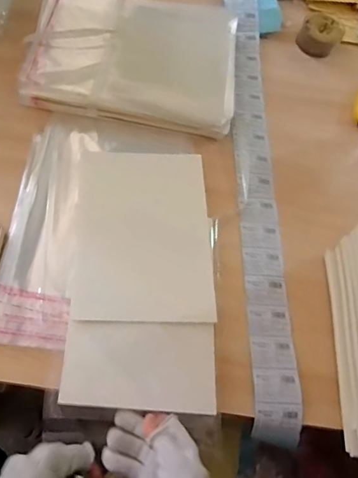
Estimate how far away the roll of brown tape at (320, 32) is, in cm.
72.9
